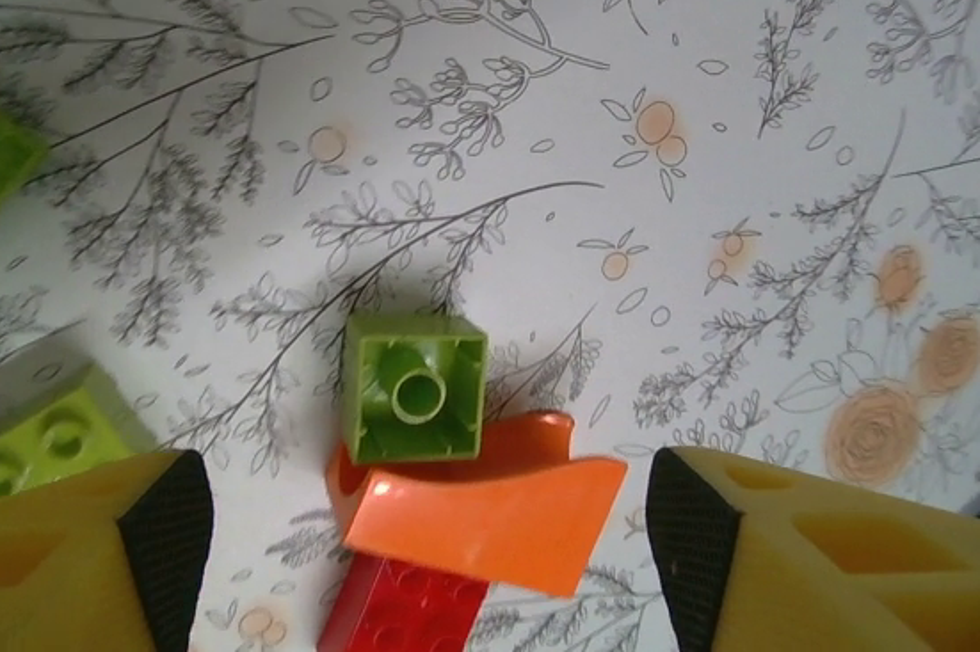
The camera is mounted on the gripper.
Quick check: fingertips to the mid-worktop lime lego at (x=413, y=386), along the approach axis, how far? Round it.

roughly 7 cm

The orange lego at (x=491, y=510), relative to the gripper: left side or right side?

right

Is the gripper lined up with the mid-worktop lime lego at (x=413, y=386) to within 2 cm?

no

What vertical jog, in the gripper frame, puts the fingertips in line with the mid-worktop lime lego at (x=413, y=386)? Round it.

down by 4 cm

